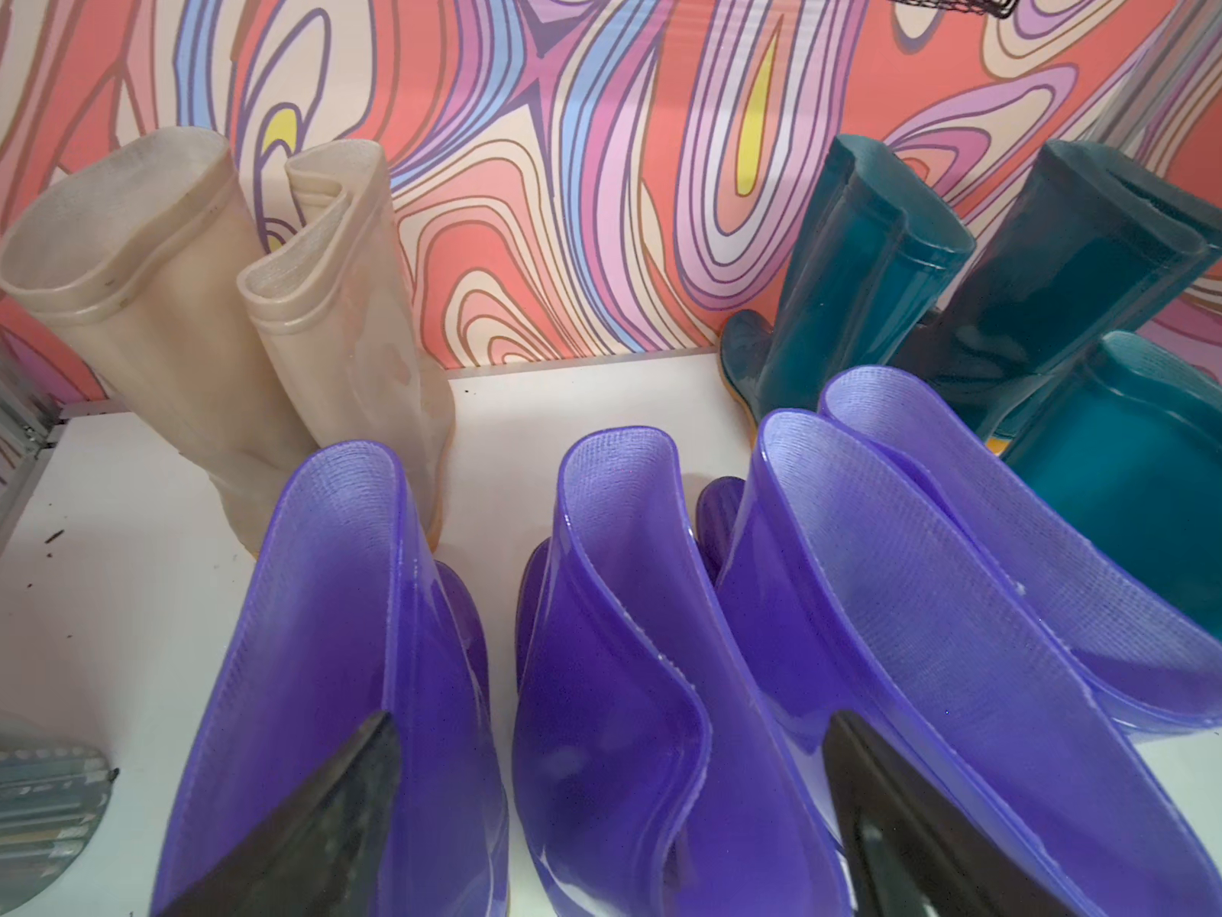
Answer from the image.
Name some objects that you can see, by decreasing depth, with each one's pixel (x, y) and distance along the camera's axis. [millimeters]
1. teal rubber boot: [875, 247]; 361 mm
2. beige rubber boot: [329, 307]; 244 mm

